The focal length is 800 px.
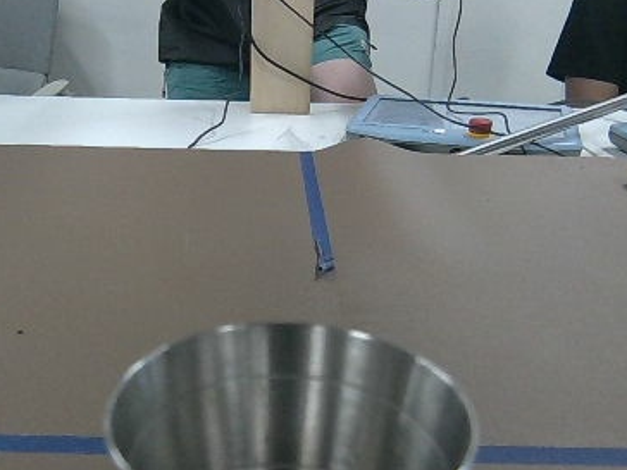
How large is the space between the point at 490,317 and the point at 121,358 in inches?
6.99

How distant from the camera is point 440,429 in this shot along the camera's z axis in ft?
0.384

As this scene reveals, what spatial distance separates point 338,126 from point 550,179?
0.605 m

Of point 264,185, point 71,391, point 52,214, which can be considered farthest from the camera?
point 264,185

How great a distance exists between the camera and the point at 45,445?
0.284m

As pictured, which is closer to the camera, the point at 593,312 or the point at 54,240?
the point at 593,312

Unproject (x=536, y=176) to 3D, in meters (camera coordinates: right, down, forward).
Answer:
(0.170, -0.045, 0.625)

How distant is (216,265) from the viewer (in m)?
0.438

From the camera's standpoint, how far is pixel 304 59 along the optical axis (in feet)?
4.036

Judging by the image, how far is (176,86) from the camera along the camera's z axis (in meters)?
1.609

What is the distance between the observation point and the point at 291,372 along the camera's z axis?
0.128 metres

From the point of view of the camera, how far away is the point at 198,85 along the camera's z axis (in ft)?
5.181

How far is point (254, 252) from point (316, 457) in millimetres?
330

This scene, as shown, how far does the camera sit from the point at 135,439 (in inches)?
4.43

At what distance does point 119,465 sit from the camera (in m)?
0.100

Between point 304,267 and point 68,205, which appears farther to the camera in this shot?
point 68,205

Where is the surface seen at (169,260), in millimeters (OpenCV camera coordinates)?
(-80, 14, 443)

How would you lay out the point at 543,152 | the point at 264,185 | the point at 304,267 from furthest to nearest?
the point at 543,152 → the point at 264,185 → the point at 304,267

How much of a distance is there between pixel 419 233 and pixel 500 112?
0.633m

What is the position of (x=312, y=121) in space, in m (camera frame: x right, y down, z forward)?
(-0.002, -0.173, 1.223)

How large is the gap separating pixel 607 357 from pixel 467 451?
11.13 inches

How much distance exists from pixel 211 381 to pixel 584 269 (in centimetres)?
37.4

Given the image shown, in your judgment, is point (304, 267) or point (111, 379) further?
point (304, 267)
